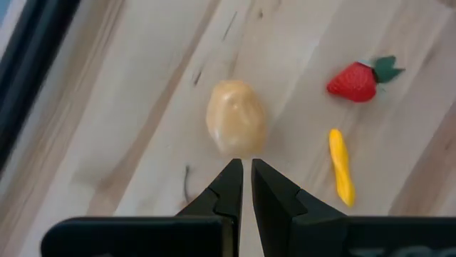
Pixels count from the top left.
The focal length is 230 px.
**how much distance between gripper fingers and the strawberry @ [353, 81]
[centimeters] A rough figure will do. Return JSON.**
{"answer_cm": 12}

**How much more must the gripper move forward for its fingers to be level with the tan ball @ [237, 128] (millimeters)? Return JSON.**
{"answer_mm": 85}

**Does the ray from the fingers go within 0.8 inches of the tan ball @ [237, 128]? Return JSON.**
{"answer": true}

